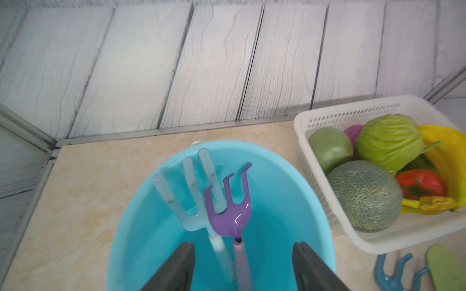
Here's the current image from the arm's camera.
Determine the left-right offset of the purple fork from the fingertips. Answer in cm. 0.9 centimetres left to line up with the purple fork.
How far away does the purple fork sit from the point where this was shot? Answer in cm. I'd estimate 17.7 centimetres.
